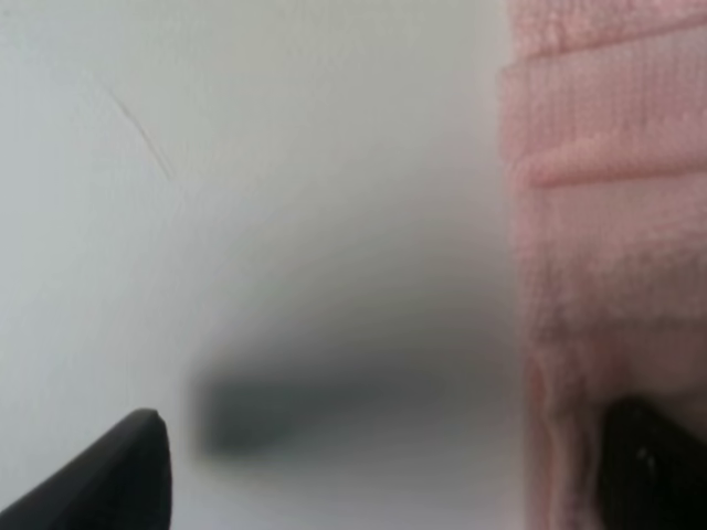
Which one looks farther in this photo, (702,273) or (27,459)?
(27,459)

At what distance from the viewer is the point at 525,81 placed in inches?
3.98

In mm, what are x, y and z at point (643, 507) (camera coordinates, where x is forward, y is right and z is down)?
(96, 41, 35)

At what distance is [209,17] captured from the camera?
99 mm

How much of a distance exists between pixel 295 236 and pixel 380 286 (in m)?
0.016

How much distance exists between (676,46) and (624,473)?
6.3 centimetres

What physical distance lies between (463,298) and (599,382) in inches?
1.02

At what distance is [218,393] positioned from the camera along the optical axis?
0.393 feet

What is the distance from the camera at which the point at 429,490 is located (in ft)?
0.401

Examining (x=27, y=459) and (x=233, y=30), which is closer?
(x=233, y=30)

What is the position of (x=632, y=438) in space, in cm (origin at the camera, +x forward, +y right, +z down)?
(9.9, 4.1, 2.6)

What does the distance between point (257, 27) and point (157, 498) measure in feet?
0.237

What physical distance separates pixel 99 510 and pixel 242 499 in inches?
1.74

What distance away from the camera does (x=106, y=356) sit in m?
0.118

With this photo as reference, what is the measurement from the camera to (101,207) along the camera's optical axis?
10.9cm

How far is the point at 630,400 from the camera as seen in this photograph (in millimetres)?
108

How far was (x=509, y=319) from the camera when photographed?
11.2cm

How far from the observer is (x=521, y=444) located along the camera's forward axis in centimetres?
11.9

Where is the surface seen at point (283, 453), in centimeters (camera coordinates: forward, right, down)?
(12.3, -1.3, 3.5)

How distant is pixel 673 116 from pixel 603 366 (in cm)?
4.0
